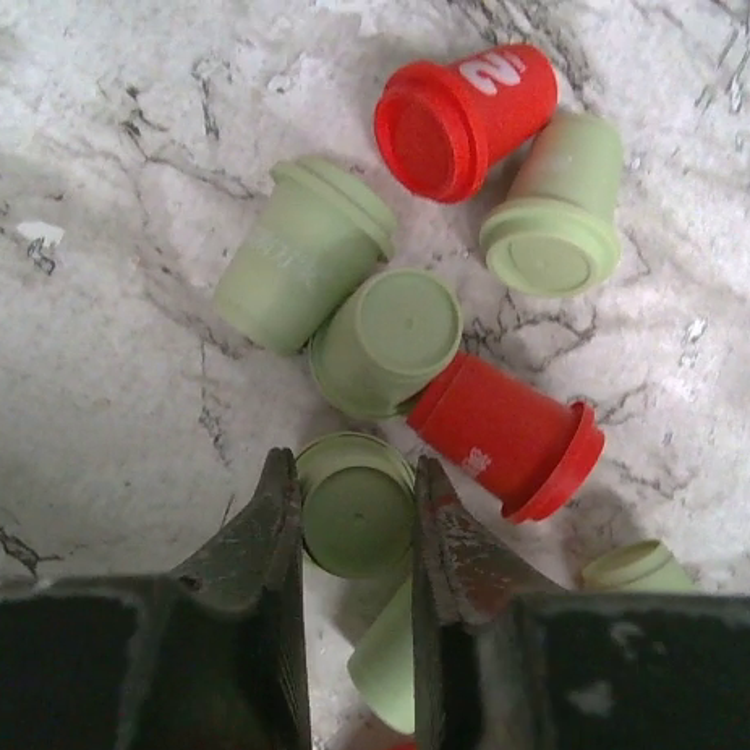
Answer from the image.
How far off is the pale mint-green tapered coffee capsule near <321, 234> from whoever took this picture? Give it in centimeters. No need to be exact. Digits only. 14
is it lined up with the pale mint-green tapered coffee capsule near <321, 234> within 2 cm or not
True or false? False
